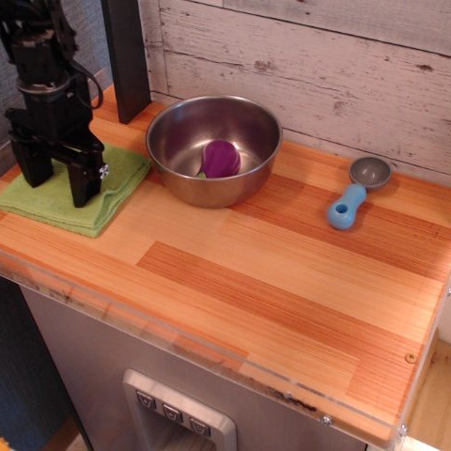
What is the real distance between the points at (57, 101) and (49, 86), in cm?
1.7
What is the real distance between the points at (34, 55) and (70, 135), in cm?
7.1
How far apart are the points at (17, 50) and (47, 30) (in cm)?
2.9
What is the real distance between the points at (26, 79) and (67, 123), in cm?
4.8
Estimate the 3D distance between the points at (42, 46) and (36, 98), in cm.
4.5
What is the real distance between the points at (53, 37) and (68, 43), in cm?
1.4
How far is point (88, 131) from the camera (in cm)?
47.3
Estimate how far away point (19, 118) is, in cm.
48.2
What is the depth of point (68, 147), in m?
0.485
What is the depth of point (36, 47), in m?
0.416
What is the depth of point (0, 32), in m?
0.410
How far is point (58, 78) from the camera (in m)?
0.441
